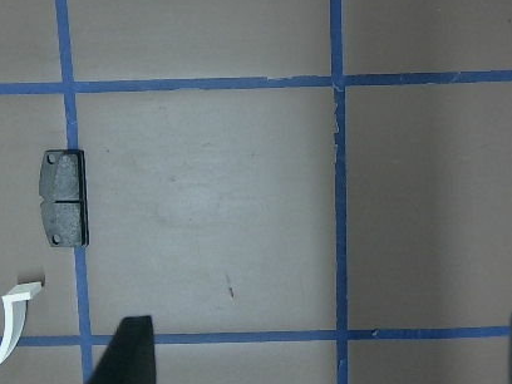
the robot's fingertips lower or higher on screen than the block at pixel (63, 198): lower
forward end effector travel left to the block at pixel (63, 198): 36 centimeters
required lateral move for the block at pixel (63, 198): left
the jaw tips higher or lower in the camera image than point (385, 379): higher
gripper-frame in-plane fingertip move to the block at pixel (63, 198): left 21 centimeters; down 6 centimeters
